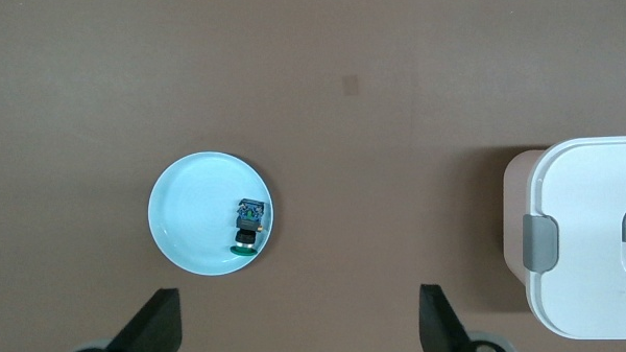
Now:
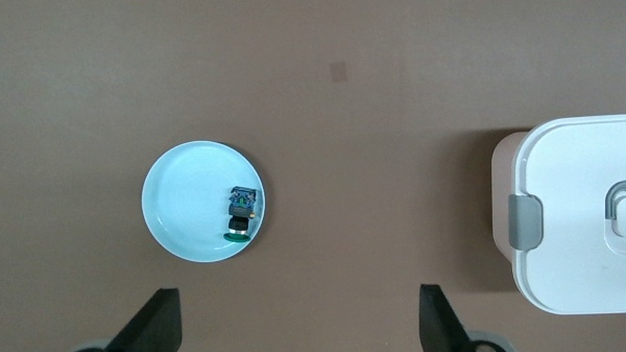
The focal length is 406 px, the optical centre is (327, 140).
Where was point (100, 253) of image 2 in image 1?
[104, 263]
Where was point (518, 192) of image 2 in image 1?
[533, 212]
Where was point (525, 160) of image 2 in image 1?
[541, 180]
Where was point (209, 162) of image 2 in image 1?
[217, 173]
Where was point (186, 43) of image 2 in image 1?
[197, 53]
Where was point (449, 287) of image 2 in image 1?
[456, 302]
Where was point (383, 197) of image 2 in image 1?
[392, 213]
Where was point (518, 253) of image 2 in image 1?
[532, 274]
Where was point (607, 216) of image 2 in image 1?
[624, 239]
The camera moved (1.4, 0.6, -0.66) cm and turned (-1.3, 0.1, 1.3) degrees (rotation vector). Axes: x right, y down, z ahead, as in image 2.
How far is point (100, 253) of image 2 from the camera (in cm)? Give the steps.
Same point in image 1: (104, 263)
Lens distortion: small
With the camera's turn undone = (104, 263) rotated by (1.3, -0.1, -1.3) degrees = (107, 258)
Shift in x = 107 - 100 = 7 px, too small to triangulate
Estimated depth ≈ 62.5 cm
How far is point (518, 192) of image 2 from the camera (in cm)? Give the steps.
Same point in image 1: (533, 212)
Lens distortion: small
With the camera's turn undone = (533, 212) rotated by (1.3, -0.1, -1.3) degrees = (533, 198)
Shift in x = 533 - 518 = 15 px
Pixels from centre = 533 - 327 = 206 px
Depth = (focal length · move right - pixels from centre · move ahead) / shift = (406 · 1.4 - 206 · (-0.66)) / 15 = (568.4 - (-135.96)) / 15 = 704.36 / 15 = 47.0 cm
